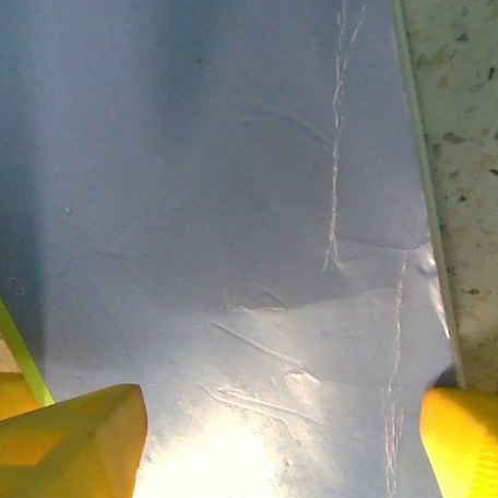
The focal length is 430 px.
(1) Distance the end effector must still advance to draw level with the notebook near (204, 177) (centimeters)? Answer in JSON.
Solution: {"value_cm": 2.3}
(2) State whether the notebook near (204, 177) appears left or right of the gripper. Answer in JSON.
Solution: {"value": "left"}
